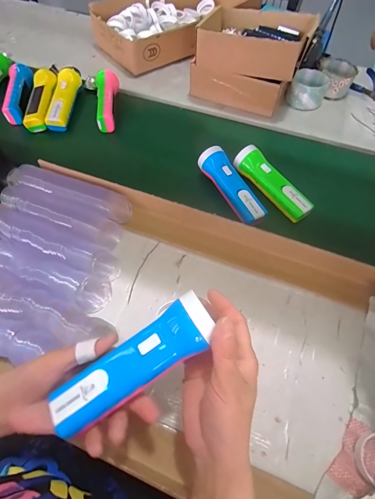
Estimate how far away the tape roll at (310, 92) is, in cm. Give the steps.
Opposite edges: (287, 90), (327, 89)
True span ≈ 9.3 cm
Span in the image = √((327 − 287)² + (90 − 89)²) = 40 px
Focal length ≈ 280 px
Depth = focal length × true span / span in the image = 280 × 9.3 / 40 = 65.1 cm
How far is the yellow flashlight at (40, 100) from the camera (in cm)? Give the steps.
Opposite edges: (46, 68), (33, 133)
True span ≈ 15.0 cm
Span in the image = √((46 − 33)² + (133 − 68)²) = 66 px
Depth = focal length × true span / span in the image = 280 × 15.0 / 66 = 63.6 cm
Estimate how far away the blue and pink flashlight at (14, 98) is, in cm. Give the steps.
Opposite edges: (23, 64), (10, 124)
True span ≈ 14.1 cm
Span in the image = √((23 − 10)² + (124 − 64)²) = 61 px
Depth = focal length × true span / span in the image = 280 × 14.1 / 61 = 64.7 cm
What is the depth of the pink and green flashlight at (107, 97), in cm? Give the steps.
Opposite edges: (107, 69), (107, 133)
True span ≈ 14.6 cm
Span in the image = 133 − 69 = 64 px
Depth = focal length × true span / span in the image = 280 × 14.6 / 64 = 63.9 cm
